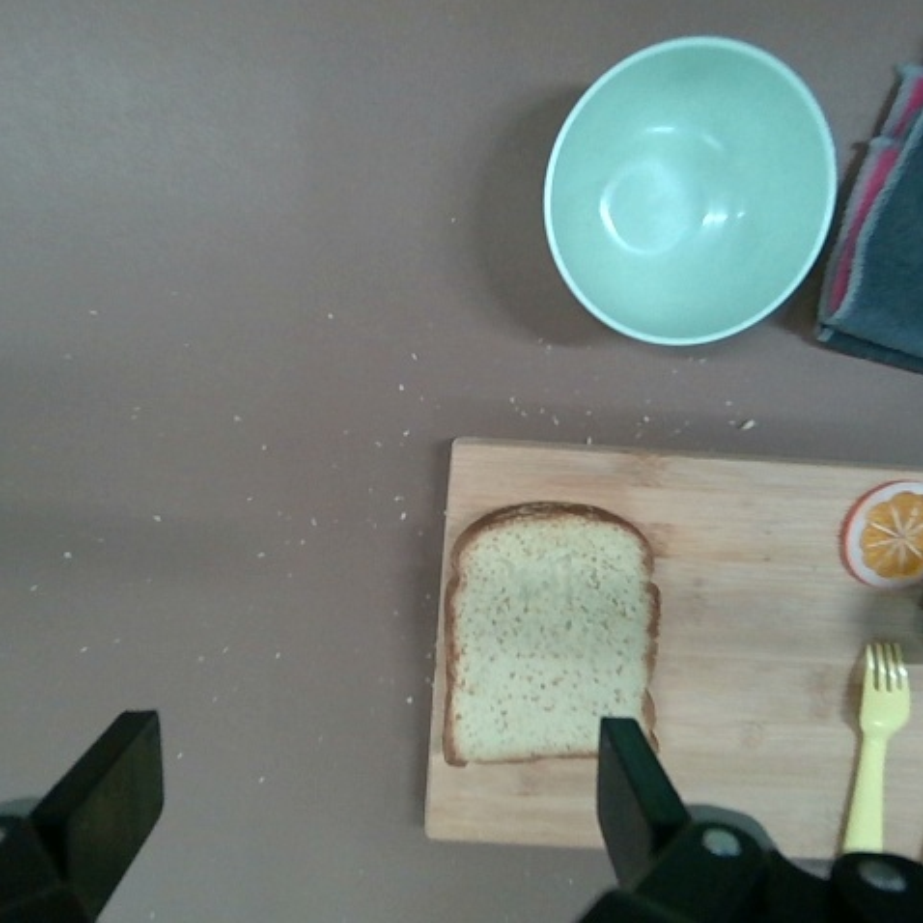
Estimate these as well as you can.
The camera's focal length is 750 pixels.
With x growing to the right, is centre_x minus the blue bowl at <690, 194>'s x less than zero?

yes

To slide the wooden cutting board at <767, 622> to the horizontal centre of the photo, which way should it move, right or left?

left

